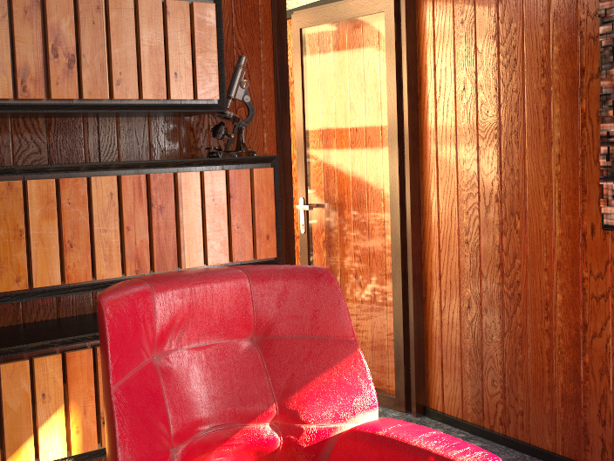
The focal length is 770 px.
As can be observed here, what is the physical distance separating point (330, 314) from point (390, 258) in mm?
1881

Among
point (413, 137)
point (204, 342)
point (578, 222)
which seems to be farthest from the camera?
point (413, 137)

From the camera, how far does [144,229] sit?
93.9 inches

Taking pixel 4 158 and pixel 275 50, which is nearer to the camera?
pixel 4 158

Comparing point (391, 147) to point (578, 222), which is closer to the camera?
point (578, 222)

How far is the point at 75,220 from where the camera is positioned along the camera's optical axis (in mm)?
2260

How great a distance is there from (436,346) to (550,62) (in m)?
1.33

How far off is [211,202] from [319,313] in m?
0.90

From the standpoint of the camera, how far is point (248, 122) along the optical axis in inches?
106

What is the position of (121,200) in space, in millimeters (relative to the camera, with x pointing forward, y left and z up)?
(2345, 567, 92)

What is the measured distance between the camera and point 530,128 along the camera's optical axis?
294cm

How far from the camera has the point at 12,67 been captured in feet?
7.06

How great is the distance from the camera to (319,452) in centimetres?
172

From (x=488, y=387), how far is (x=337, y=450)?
1.72 m

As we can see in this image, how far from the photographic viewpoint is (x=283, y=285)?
174 centimetres

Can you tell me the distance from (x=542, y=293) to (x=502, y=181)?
462 millimetres

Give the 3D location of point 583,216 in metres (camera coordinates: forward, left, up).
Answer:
(2.79, -0.98, 0.05)

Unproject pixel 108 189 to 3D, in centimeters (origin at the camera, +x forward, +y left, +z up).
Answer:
(231, 60, 12)

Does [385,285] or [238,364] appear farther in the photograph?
[385,285]

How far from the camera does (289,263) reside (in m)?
3.08

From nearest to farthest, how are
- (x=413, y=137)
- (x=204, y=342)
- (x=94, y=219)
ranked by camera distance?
1. (x=204, y=342)
2. (x=94, y=219)
3. (x=413, y=137)

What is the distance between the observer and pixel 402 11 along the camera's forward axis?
3.36 m

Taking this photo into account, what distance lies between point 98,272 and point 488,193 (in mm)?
1613
